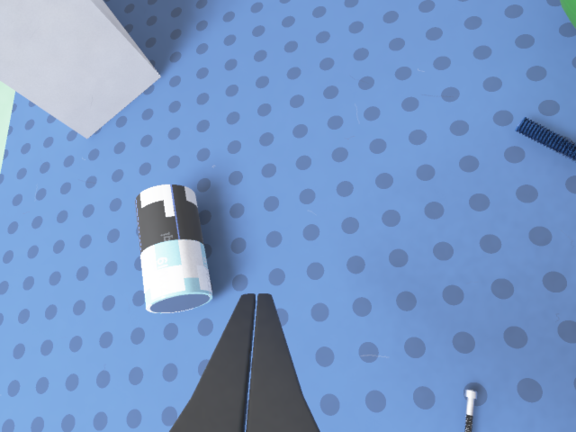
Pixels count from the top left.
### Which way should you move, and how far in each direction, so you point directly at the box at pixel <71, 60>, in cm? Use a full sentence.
Centering the claw on the box means moving it 11.5 cm left and 7.0 cm up.

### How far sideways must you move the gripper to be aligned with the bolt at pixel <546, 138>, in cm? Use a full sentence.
The horizontal offset in the image from the tool tip to the bolt at pixel <546, 138> is 13.1 cm right.

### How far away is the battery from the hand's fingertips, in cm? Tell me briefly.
The battery sits 7.5 cm from the gripper's fingertips.

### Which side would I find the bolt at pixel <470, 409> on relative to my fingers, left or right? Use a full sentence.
To bring the tool in line with the bolt at pixel <470, 409>, nudge it right.

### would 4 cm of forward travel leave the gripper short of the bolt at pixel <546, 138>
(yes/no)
yes

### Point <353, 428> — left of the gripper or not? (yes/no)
no

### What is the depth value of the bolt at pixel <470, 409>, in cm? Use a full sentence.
Along the camera's viewing axis, the bolt at pixel <470, 409> is 17.3 cm out.

